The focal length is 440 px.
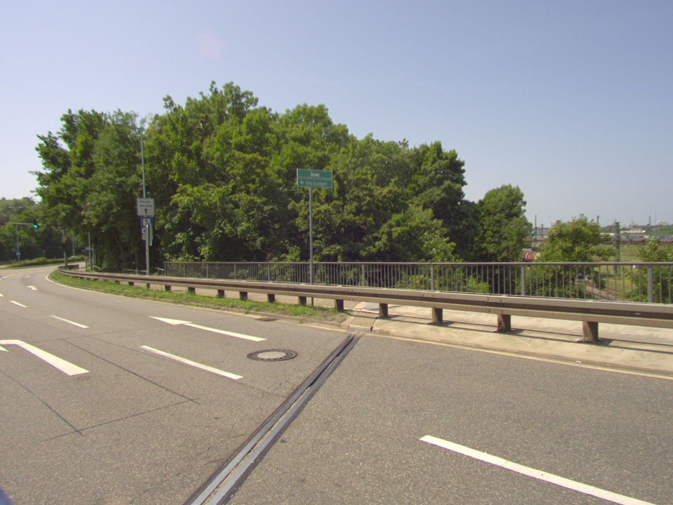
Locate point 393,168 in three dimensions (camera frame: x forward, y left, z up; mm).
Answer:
(57159, -7318, 10559)

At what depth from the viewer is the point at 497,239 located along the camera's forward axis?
215 ft

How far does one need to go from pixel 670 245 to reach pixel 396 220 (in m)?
12.8

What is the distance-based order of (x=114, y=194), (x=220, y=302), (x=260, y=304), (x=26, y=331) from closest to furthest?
1. (x=26, y=331)
2. (x=260, y=304)
3. (x=220, y=302)
4. (x=114, y=194)

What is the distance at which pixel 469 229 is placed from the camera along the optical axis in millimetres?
50752

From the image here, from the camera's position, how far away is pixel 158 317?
37.4 feet

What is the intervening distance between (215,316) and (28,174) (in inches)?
1310

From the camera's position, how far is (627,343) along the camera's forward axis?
6.55 m

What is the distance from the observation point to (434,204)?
52449 millimetres

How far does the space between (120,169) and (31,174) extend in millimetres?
11512

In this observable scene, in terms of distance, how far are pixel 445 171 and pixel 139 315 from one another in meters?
44.9

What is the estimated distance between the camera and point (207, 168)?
85.3ft

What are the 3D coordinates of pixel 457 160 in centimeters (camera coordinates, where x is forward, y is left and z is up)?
(5393, -1467, 1081)

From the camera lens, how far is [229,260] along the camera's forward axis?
69.6 ft

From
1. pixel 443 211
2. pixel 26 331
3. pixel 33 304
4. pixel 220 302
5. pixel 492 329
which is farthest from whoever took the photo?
pixel 443 211

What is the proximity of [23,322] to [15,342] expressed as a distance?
3.46m

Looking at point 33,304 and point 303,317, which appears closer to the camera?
point 303,317

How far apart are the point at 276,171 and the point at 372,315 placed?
1489cm

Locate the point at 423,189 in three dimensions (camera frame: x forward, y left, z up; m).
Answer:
(55.89, -11.01, 7.73)

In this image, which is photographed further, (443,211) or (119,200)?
(443,211)

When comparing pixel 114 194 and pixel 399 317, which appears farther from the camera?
pixel 114 194

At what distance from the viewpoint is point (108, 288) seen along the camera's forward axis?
815 inches

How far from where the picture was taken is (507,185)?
6791 cm
